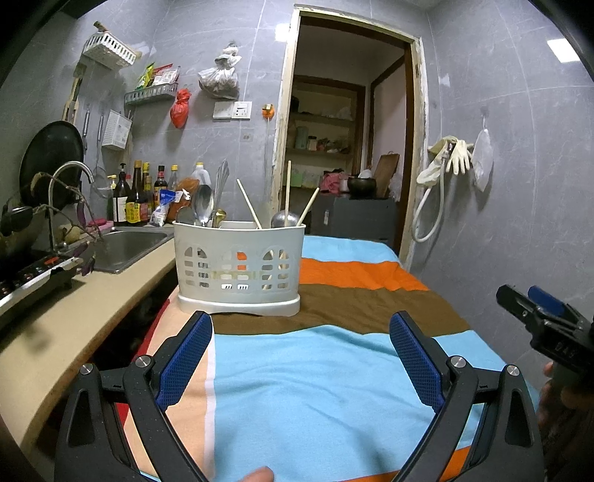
The straight-line distance between the white utensil caddy at pixel (239, 263) and the striped cloth at pixel (316, 389) is eighteen centimetres.
Checking the white utensil caddy at pixel (239, 263) against the striped cloth at pixel (316, 389), the farther from the camera turns out to be the white utensil caddy.
The estimated distance from point (207, 429) to point (297, 352) is thirteen centimetres.
The segment joining point (360, 422) and point (312, 103) has a length of two hundred fifty-three centimetres.
Ranking point (376, 212) and point (207, 429) by depth, the farther comes out as point (376, 212).
The depth of point (312, 103) exceeds that of point (297, 352) by one hundred eighty centimetres.
